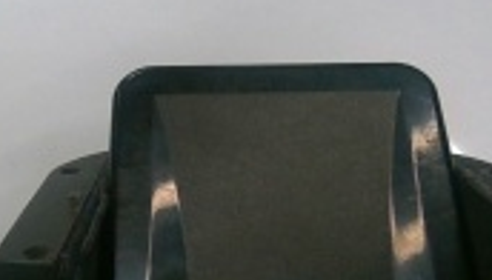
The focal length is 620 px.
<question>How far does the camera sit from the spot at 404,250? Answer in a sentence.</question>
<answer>The z-distance from the camera to the spot at 404,250 is 8.2 centimeters.</answer>
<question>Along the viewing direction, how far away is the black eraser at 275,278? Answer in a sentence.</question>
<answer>The estimated depth of the black eraser at 275,278 from the camera is 7.8 centimeters.</answer>
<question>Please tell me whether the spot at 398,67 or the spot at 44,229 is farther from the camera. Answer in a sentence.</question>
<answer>Of the two, the spot at 398,67 and the spot at 44,229, the farther is the spot at 398,67.</answer>
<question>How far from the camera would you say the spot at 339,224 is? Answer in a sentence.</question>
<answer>From the viewpoint of this photo, the spot at 339,224 is 8.3 centimeters away.</answer>
